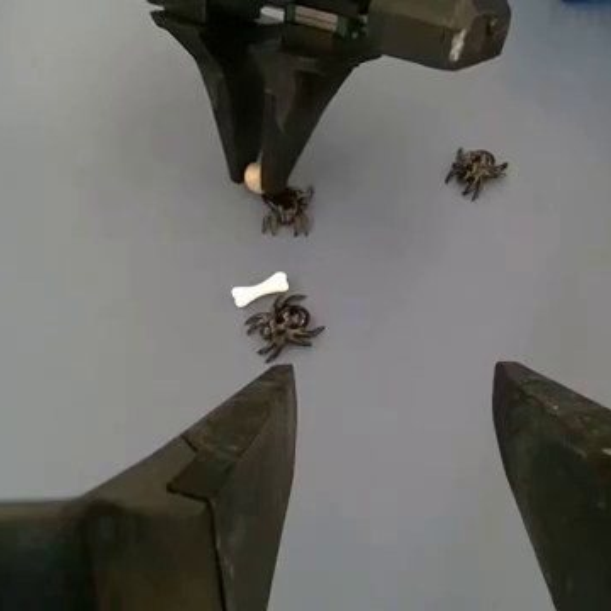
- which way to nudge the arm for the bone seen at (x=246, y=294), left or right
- Left
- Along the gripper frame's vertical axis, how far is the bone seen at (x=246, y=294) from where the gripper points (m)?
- Down by 0.03 meters
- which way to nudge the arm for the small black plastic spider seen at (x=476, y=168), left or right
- Right
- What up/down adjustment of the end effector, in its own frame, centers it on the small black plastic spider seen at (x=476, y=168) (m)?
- Up by 0.02 meters
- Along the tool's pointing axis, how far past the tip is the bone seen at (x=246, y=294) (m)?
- 0.14 meters
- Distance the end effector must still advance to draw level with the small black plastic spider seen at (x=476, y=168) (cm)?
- 18 centimeters
